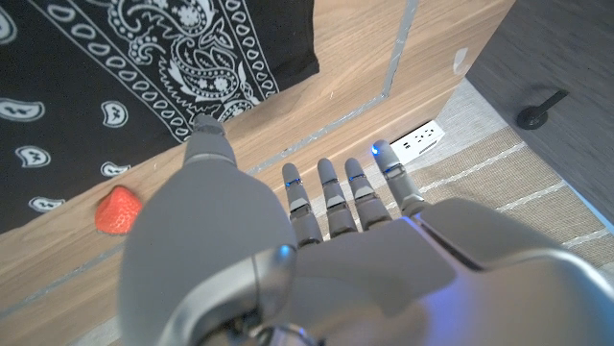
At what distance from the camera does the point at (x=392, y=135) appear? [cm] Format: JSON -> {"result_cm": 51.7}
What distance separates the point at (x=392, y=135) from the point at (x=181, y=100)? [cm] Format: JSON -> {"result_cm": 46.3}
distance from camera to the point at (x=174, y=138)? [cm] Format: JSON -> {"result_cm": 21.7}
